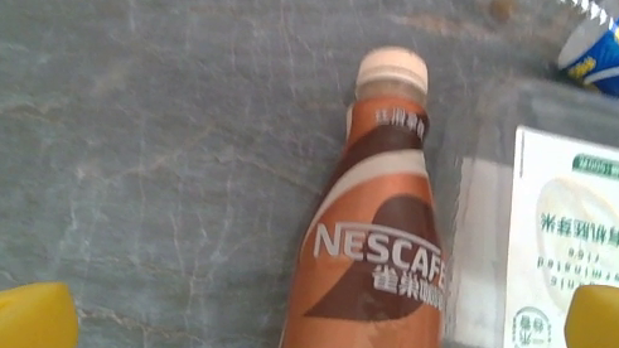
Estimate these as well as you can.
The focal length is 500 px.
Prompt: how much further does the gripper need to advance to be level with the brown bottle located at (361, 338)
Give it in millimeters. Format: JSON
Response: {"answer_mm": 41}

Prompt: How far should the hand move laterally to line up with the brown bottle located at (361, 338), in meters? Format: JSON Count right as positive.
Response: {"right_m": 0.013}

